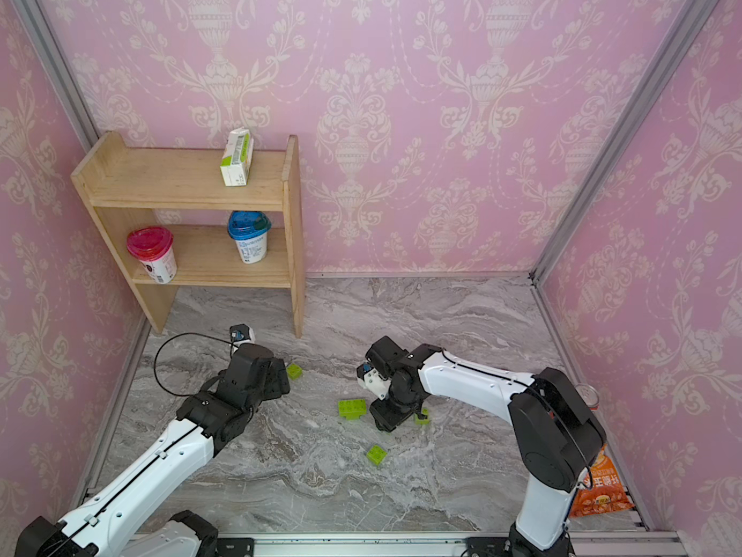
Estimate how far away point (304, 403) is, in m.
0.963
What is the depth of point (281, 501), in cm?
82.3
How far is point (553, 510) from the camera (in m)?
0.564
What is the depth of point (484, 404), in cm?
57.3
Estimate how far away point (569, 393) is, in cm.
51.2
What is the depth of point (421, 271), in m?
1.263
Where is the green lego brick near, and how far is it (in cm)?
(377, 454), 86.8 cm
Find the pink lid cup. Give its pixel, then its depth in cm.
(162, 268), 87.0 cm
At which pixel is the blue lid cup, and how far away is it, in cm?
(250, 235), 88.1 cm
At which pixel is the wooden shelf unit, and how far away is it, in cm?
(168, 233), 87.5 cm
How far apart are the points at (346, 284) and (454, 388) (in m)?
0.651
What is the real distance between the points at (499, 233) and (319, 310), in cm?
56.3
